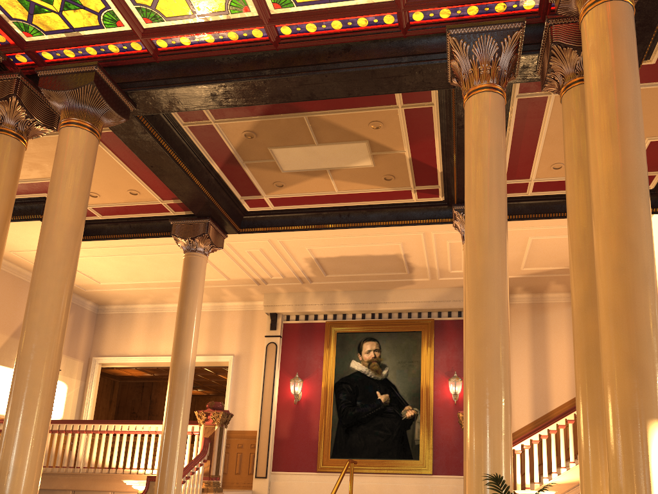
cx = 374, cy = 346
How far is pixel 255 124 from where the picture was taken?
6.71 metres

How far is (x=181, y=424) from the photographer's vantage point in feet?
26.1

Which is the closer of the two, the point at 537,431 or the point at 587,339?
the point at 587,339

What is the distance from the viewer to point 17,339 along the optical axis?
38.9ft

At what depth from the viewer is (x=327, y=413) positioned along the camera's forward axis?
41.3ft

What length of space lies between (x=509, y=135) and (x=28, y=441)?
5978mm

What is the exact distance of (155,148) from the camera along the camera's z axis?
6719 millimetres

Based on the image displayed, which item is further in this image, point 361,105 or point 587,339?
point 361,105

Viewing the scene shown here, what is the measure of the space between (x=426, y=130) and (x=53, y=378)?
4.84 meters

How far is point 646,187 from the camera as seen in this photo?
355 cm

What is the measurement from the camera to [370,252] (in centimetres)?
1066

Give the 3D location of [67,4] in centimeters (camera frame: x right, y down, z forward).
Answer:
(-280, -308, 503)

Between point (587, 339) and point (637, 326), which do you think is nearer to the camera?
point (637, 326)

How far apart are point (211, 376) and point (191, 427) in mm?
6430

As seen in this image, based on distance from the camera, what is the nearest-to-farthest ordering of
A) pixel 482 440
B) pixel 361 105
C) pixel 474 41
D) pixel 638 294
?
pixel 638 294
pixel 482 440
pixel 474 41
pixel 361 105

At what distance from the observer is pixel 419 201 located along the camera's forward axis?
27.5 feet

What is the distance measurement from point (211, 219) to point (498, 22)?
518cm

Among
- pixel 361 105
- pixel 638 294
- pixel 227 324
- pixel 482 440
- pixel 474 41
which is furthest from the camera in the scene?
pixel 227 324

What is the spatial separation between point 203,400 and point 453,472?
34.5 ft

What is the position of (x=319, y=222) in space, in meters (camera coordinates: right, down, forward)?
(-0.87, -1.95, 8.77)

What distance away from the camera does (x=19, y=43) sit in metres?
5.45

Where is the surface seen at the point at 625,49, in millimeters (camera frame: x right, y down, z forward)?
(1667, -1994, 3749)

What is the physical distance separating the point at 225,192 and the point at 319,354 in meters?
5.47
